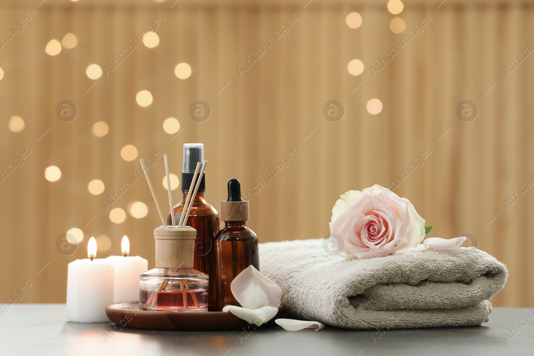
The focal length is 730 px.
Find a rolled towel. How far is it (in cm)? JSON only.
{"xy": [383, 285], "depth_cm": 60.9}
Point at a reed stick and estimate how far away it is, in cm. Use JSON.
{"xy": [170, 191], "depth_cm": 63.1}
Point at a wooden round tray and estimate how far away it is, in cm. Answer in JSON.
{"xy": [176, 319], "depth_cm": 59.3}
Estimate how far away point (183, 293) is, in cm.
61.0
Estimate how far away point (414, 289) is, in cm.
61.0
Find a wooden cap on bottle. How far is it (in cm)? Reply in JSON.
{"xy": [175, 246], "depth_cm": 60.6}
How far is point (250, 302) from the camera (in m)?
0.618
